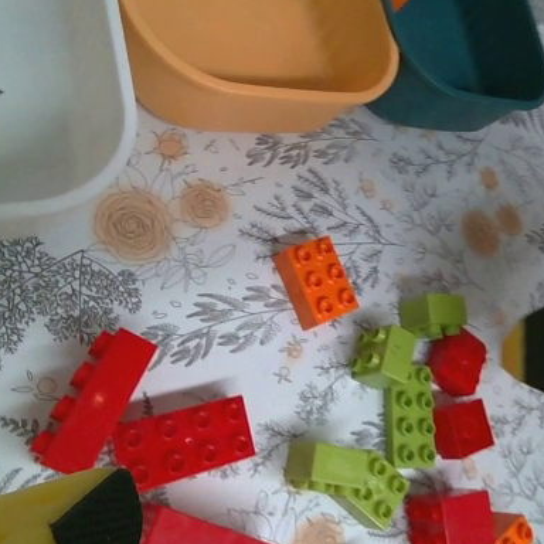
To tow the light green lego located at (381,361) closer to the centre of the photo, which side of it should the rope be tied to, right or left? left
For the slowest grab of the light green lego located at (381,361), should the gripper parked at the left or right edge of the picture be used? left
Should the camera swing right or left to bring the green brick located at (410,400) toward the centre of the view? right
